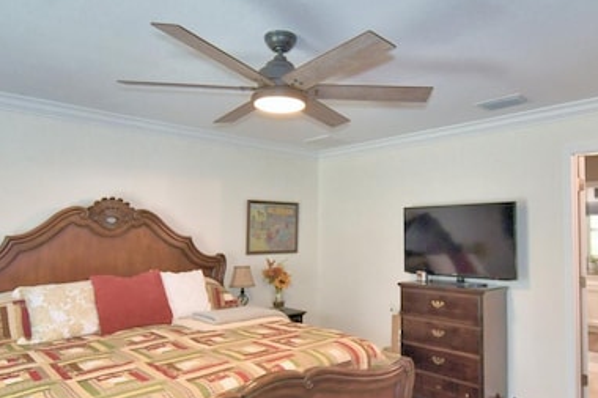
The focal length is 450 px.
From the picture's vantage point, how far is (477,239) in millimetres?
3864

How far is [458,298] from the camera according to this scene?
3.61 metres

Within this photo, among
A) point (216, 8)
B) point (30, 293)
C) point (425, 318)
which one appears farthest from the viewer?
point (425, 318)

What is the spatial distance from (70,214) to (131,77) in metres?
1.38

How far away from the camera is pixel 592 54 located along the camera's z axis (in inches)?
98.9

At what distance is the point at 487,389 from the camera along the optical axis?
3.46 m

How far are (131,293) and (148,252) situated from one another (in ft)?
2.24

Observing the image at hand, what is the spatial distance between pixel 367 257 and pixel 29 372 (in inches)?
135

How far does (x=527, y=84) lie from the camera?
119 inches

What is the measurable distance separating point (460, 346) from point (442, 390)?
0.43 m

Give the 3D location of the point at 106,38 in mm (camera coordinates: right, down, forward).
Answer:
(-1017, -848, 2520)

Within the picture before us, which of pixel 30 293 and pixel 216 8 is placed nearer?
pixel 216 8

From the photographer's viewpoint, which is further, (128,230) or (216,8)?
(128,230)

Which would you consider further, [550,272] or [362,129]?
[362,129]

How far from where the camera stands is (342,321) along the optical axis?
5.24 meters

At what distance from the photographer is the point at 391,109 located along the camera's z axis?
368 cm

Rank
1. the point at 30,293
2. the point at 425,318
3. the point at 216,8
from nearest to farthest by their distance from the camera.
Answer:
the point at 216,8 < the point at 30,293 < the point at 425,318

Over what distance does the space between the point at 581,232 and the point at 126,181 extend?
3.92 m

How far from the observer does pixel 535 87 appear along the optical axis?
10.1ft

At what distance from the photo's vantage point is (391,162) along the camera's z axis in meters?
4.84

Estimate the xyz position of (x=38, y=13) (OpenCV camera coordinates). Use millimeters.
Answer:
(-1220, -870, 2259)

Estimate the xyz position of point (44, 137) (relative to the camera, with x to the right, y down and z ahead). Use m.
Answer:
(-2.03, -0.48, 3.80)

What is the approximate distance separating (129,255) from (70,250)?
47 centimetres
